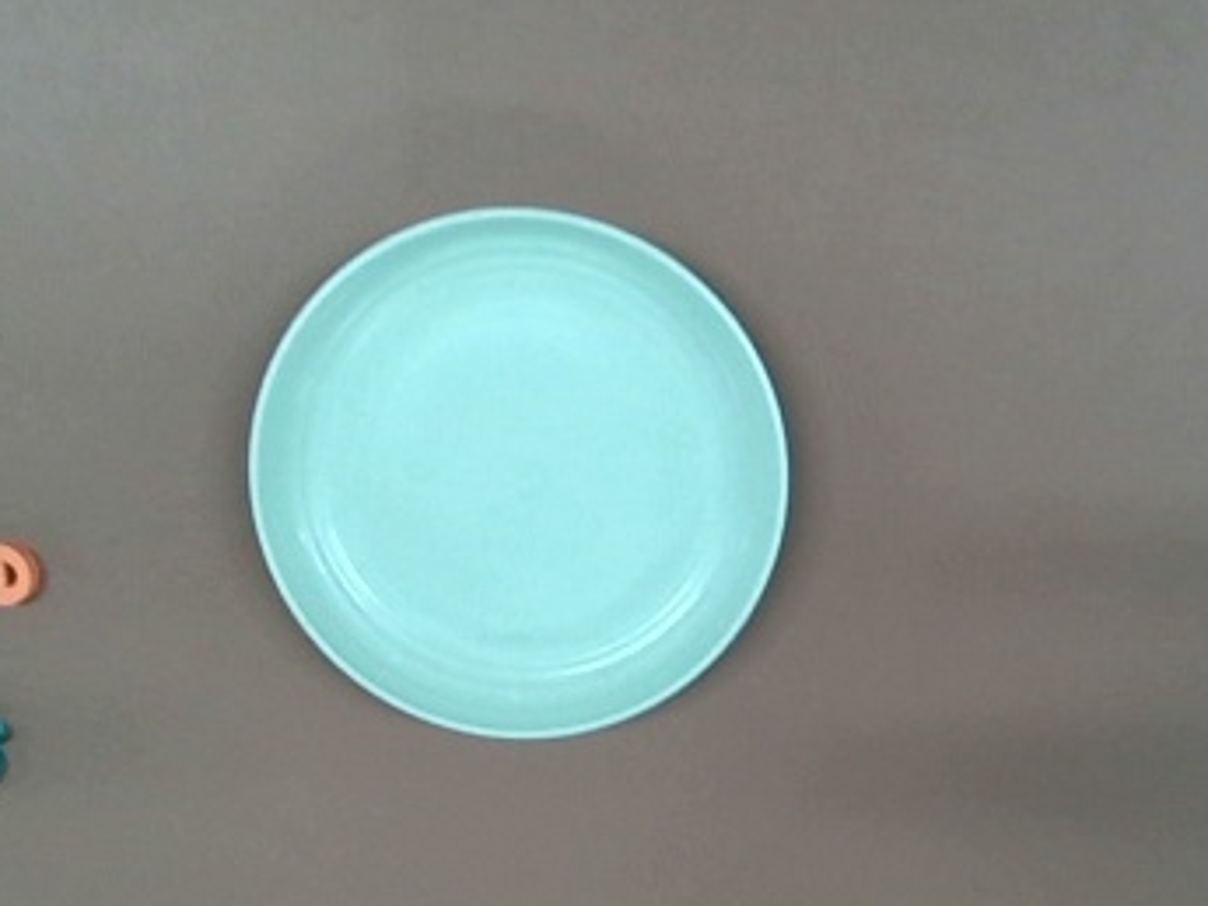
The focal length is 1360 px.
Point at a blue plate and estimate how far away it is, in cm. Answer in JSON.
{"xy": [523, 470], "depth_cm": 51.8}
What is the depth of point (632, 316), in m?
0.499
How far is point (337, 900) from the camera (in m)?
0.570
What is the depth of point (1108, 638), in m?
0.534
